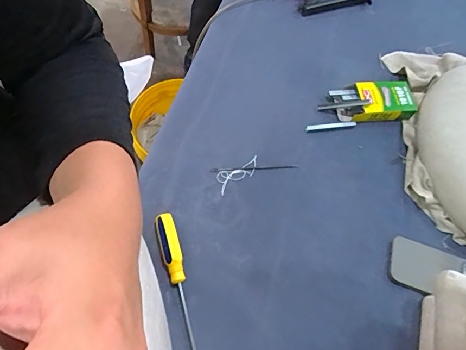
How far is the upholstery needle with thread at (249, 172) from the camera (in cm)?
72.9
